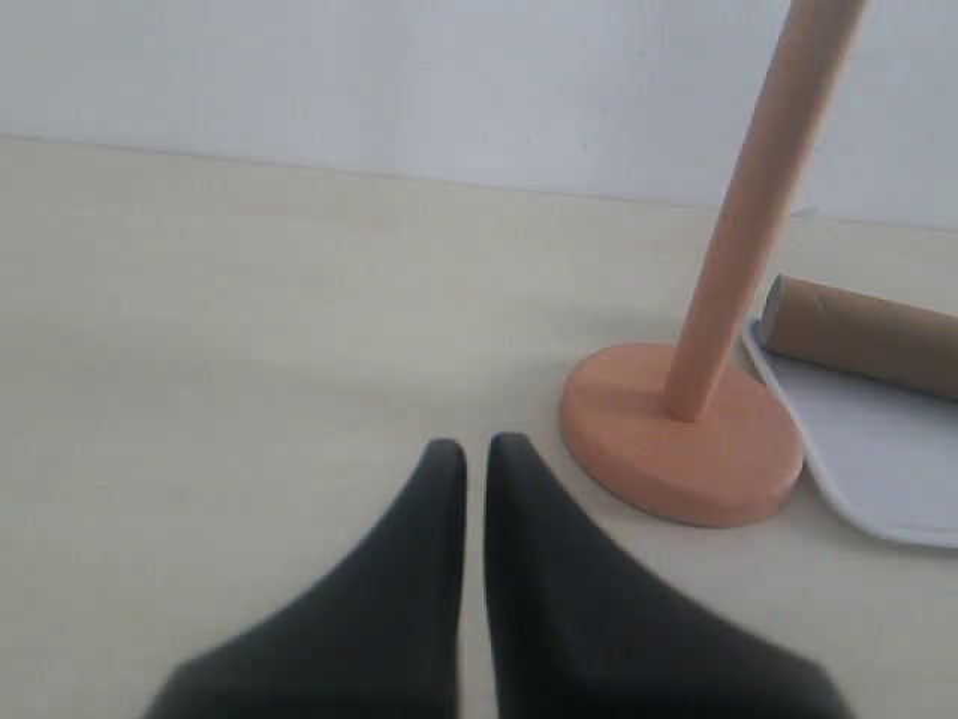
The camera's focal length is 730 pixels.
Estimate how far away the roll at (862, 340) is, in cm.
45.9
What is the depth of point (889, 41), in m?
0.624
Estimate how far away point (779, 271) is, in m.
0.607
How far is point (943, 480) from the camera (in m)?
0.405
